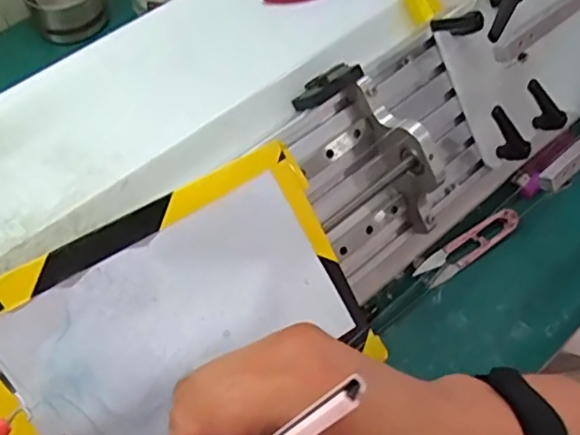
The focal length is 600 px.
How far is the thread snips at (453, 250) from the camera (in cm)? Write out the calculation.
Edges: (422, 280), (517, 213)
True size ≈ 9.2 cm
Size in pixels = √((517 − 422)² + (280 − 213)²) = 116 px
Distance = focal length × true size ÷ size in pixels = 600 × 9.2 ÷ 116 = 47.6 cm
